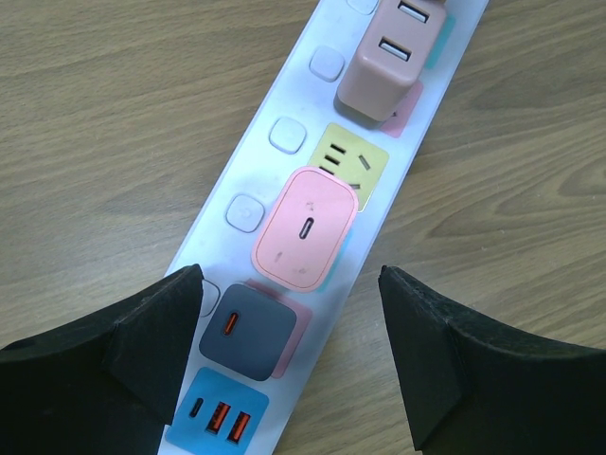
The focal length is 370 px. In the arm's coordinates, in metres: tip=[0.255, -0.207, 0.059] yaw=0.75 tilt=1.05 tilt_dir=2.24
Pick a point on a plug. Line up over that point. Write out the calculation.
Plug: at (399, 40)
Spot straight below the gripper: (291, 273)
Offset right in the picture ≈ 0.037 m
Offset up in the picture ≈ 0.084 m
Picture right, in the arm's axes = (cos(yaw), sin(yaw)) = (cos(0.75), sin(0.75)) = (0.732, 0.682)
Picture up, in the arm's axes = (-sin(yaw), cos(yaw)) = (-0.682, 0.732)
Move = offset right × picture right + offset up × picture up = 0.037 × (0.732, 0.682) + 0.084 × (-0.682, 0.732) = (-0.030, 0.087) m
Goal = tip + move = (0.255, -0.207) + (-0.030, 0.087) = (0.225, -0.120) m
Distance to move = √((-0.030)² + 0.087²) = 0.092 m
Lined up already (within 0.02 m)? 0.092 ≥ 0.02, so no
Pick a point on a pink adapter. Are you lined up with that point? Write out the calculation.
Pink adapter: at (310, 220)
Spot straight below the gripper: (291, 273)
Offset right in the picture ≈ 0.004 m
Offset up in the picture ≈ 0.016 m
Picture right, in the arm's axes = (cos(yaw), sin(yaw)) = (cos(0.75), sin(0.75)) = (0.732, 0.682)
Picture up, in the arm's axes = (-sin(yaw), cos(yaw)) = (-0.682, 0.732)
Move = offset right × picture right + offset up × picture up = 0.004 × (0.732, 0.682) + 0.016 × (-0.682, 0.732) = (-0.008, 0.014) m
Goal = tip + move = (0.255, -0.207) + (-0.008, 0.014) = (0.247, -0.193) m
Distance to move = √((-0.008)² + 0.014²) = 0.016 m
Lined up (within 0.02 m)? 0.016 < 0.02, so yes
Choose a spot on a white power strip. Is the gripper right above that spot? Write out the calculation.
White power strip: at (299, 99)
Spot straight below the gripper: (291, 273)
Offset right in the picture ≈ 0.006 m
Offset up in the picture ≈ 0.082 m
Picture right, in the arm's axes = (cos(yaw), sin(yaw)) = (cos(0.75), sin(0.75)) = (0.732, 0.682)
Picture up, in the arm's axes = (-sin(yaw), cos(yaw)) = (-0.682, 0.732)
Move = offset right × picture right + offset up × picture up = 0.006 × (0.732, 0.682) + 0.082 × (-0.682, 0.732) = (-0.052, 0.064) m
Goal = tip + move = (0.255, -0.207) + (-0.052, 0.064) = (0.203, -0.143) m
Distance to move = √((-0.052)² + 0.064²) = 0.082 m
Lined up (within 0.02 m)? 0.082 ≥ 0.02, so no
